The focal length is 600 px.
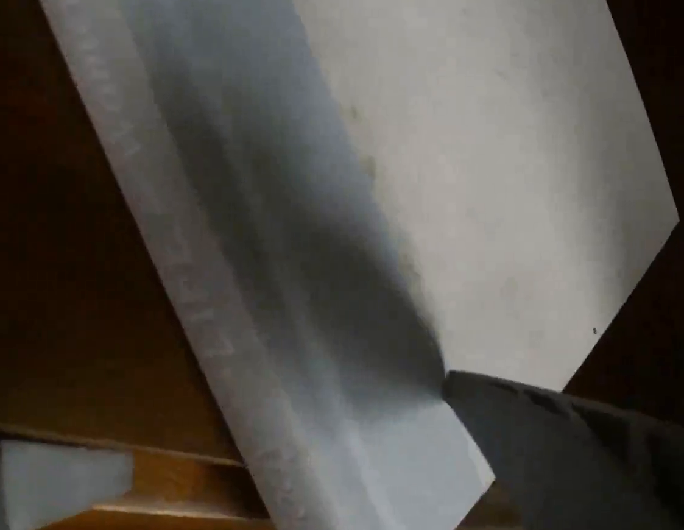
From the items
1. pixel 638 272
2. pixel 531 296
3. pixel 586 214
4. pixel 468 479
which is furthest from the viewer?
pixel 638 272

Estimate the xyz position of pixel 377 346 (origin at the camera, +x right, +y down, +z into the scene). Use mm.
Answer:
(7, 14, 106)

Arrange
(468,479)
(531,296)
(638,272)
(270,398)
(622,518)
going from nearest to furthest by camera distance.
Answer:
(622,518) → (270,398) → (468,479) → (531,296) → (638,272)

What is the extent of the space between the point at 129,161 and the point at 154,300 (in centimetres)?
2.6

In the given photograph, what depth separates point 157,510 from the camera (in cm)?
10.9

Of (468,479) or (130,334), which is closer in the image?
(130,334)

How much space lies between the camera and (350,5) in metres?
0.112

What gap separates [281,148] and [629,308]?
18.1cm

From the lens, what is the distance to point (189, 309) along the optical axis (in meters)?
0.096

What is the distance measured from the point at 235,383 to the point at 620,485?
5.7 cm

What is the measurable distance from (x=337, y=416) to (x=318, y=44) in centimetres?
6.6

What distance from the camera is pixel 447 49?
13.2 cm

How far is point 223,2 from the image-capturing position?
9.4cm

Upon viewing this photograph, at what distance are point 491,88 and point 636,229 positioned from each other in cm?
8.8

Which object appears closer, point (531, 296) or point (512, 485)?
point (512, 485)

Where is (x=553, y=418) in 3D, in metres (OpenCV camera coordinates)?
(0.031, 0.023, 0.090)

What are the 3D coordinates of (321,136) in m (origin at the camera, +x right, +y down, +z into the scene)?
(-0.003, -0.022, 0.102)

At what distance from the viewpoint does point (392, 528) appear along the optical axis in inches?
4.35

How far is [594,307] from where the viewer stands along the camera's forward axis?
167 millimetres

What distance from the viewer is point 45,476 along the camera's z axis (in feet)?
0.277

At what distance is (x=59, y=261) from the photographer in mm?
92

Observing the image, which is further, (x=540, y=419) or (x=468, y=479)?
(x=468, y=479)
